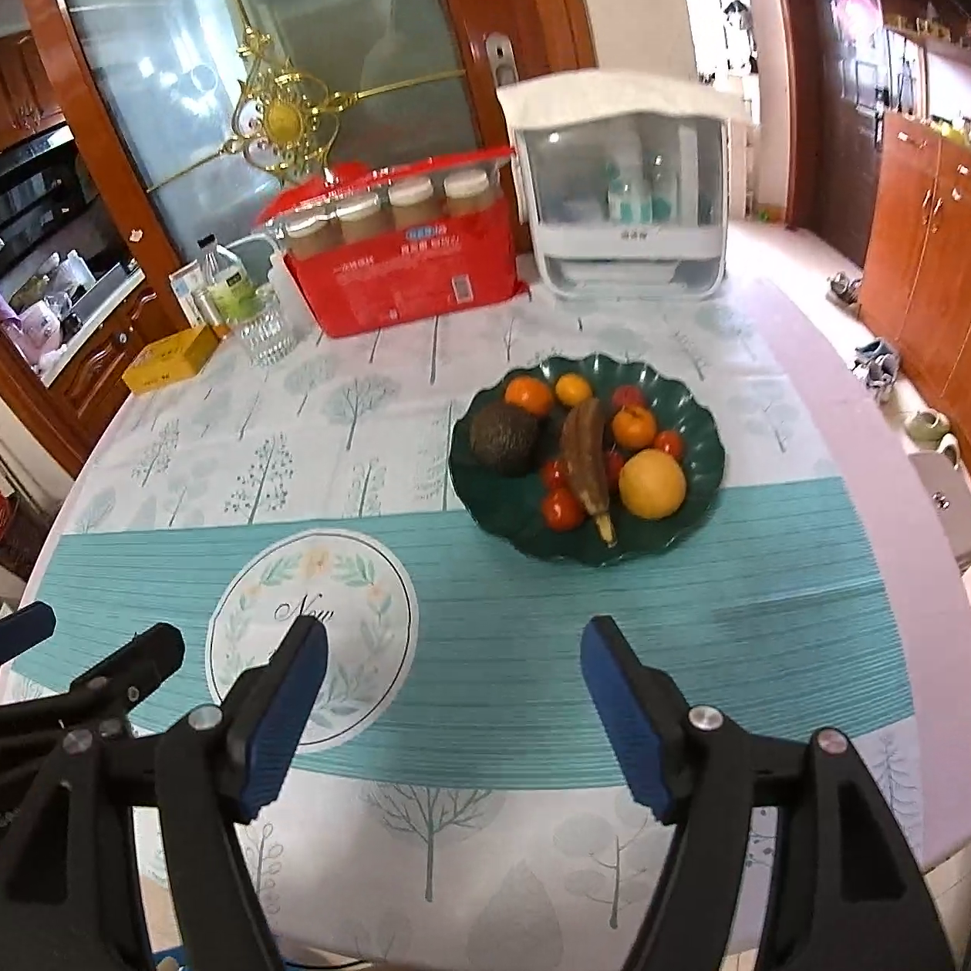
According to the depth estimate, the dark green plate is 15 inches from the camera.
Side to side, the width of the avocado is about 2 inches.
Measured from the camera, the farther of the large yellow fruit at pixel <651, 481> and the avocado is the avocado.
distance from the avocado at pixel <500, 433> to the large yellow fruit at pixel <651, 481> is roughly 5 inches
